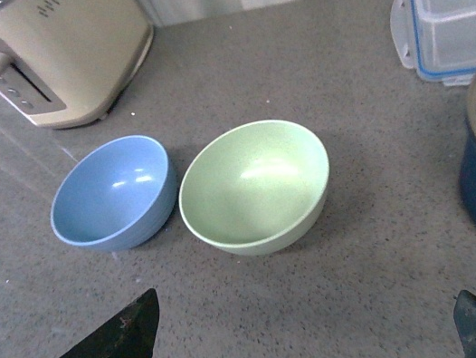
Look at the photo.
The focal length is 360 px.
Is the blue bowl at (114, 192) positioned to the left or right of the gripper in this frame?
Left
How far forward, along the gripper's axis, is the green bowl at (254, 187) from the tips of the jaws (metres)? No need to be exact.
0.25 m
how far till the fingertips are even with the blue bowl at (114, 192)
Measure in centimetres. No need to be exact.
29 cm
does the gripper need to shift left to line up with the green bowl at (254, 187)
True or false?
True
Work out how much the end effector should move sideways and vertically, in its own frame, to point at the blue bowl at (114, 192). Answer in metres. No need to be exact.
0.18 m to the left / 0.11 m down
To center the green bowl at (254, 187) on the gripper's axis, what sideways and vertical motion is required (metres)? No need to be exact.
0.02 m to the left / 0.08 m down
